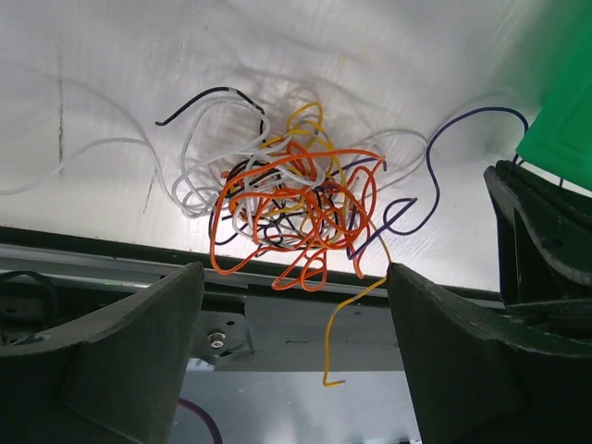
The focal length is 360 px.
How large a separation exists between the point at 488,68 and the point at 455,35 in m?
0.029

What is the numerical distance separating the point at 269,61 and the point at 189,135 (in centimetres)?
4.8

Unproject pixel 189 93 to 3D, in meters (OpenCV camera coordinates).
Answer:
(-0.045, -0.061, 0.155)

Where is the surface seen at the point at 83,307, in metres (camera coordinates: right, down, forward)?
(-0.136, 0.048, 0.235)

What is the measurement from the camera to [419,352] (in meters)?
0.112

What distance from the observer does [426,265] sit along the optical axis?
29.3 centimetres

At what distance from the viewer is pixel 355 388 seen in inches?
18.62

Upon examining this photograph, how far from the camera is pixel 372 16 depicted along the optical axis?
145 millimetres

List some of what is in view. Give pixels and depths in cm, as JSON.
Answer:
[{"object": "metal rail", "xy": [278, 324], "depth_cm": 31.3}]

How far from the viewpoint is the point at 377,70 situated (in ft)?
0.534

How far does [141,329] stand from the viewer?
0.092 meters

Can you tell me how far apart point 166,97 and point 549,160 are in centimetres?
17.9

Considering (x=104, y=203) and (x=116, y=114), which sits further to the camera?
(x=104, y=203)

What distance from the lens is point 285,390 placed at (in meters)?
0.434

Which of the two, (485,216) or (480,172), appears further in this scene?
(485,216)

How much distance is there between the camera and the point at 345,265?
0.896 ft

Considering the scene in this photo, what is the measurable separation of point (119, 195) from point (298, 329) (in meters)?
0.199

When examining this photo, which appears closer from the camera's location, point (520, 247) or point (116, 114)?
point (116, 114)
